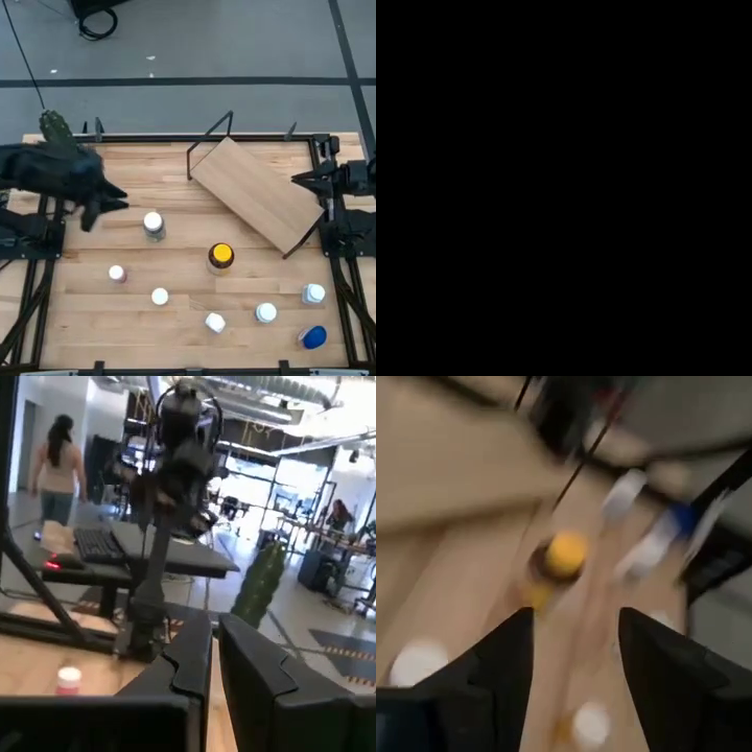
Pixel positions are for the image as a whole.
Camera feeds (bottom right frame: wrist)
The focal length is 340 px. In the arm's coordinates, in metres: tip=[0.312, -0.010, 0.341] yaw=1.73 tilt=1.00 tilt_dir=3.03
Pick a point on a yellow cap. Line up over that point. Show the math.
Yellow cap: pixel (566, 553)
Where the gripper would land: (442, 746)
Offset right in the image ~ 0.097 m
Offset up in the image ~ 0.203 m
Image right, in the arm's axes = (cos(yaw), sin(yaw)) = (cos(1.73), sin(1.73)) = (-0.159, 0.987)
Image up, in the arm's axes = (-sin(yaw), cos(yaw)) = (-0.987, -0.159)
Move = offset right * image right + offset up * image up = 0.097 * (-0.159, 0.987) + 0.203 * (-0.987, -0.159) = (-0.216, 0.063) m
Target = tip + move = (0.312, -0.010) + (-0.216, 0.063) = (0.096, 0.053) m
Length of the move = sqrt((-0.216)**2 + 0.063**2) = 0.225 m
Lined up already (within 0.02 m)? 0.225 >= 0.02, so no
